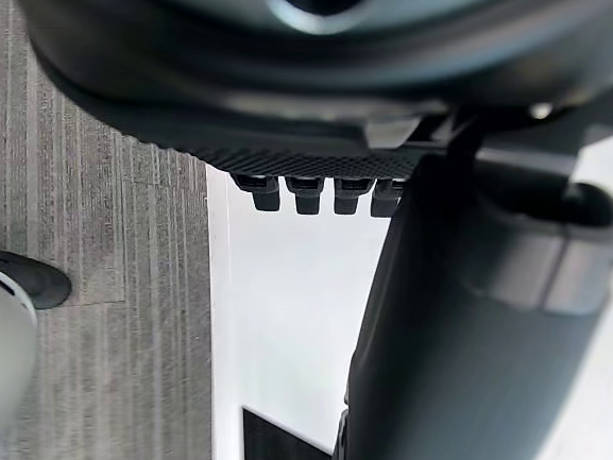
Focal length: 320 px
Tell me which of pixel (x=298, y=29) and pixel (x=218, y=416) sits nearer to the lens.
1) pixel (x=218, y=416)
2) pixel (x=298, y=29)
2)
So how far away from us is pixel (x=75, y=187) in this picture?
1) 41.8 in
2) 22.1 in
2)
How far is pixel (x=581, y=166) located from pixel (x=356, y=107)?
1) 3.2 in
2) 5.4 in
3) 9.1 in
3)
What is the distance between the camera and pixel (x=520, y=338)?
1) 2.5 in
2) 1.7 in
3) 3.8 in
2)
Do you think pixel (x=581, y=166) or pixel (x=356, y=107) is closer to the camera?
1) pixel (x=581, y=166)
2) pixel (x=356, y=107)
2)
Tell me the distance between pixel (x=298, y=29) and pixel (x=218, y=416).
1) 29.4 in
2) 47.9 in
1)
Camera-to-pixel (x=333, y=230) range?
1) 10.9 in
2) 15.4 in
2)
